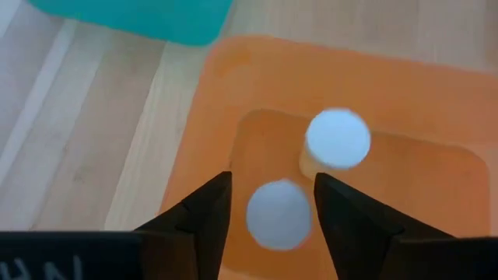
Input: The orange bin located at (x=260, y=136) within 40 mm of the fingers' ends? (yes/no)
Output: no
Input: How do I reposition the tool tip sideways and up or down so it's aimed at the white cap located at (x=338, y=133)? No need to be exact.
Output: right 26 mm and up 23 mm
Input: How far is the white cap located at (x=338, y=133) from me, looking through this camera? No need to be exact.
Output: 106 mm
